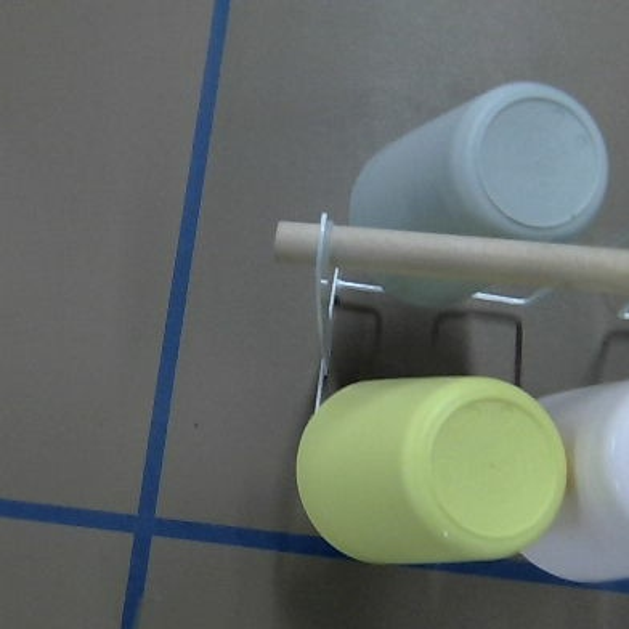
In reality, the cup at [429, 469] is 6.0 cm wide.
In the real scene, the cup at [429, 469] and the light wooden dowel at [389, 252] are separated by 6.8 cm, point to point.
In this image, the depth of the light wooden dowel at [389, 252] is roughly 23.0 cm.
